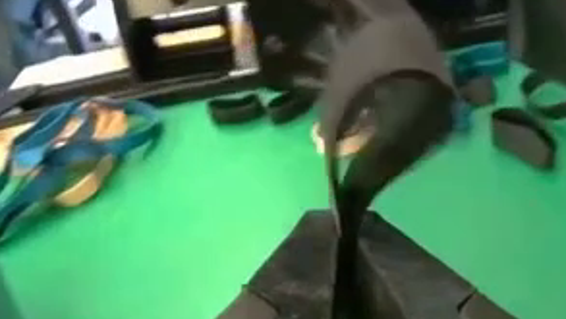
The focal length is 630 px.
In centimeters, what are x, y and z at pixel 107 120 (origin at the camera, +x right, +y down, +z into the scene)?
(-17.3, -3.9, 61.6)

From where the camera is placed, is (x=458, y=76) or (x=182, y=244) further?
(x=458, y=76)

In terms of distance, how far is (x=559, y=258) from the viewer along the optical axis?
388 mm

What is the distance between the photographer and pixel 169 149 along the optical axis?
59.0 cm

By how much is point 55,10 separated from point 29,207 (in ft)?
6.171

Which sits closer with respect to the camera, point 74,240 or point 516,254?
point 516,254

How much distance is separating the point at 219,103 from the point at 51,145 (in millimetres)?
161

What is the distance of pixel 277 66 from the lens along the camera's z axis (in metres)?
0.175

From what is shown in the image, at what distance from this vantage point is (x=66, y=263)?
0.498 metres

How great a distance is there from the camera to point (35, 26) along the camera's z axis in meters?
2.351

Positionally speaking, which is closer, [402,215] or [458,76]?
[402,215]

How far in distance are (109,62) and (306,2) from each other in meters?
0.629

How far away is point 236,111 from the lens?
23.28 inches

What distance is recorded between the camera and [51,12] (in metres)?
2.296

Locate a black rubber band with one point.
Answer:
(389, 118)

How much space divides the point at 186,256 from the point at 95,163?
6.20 inches

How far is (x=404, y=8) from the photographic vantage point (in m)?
0.129

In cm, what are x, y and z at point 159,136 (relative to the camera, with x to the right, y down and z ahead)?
(-12.1, -2.3, 61.3)
